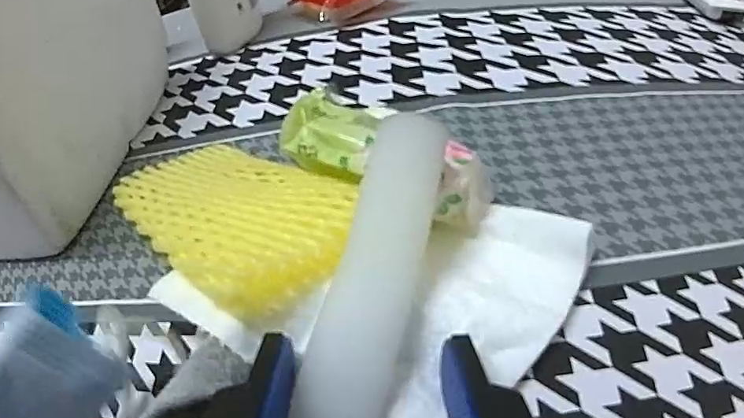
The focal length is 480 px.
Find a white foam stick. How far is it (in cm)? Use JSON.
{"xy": [346, 384], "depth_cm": 11.0}
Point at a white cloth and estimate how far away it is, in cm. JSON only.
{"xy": [503, 285], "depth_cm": 13.5}
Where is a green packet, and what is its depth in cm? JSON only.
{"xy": [327, 136], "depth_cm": 16.4}
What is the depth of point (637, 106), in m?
0.207
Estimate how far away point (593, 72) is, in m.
0.234
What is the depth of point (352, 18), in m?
0.334
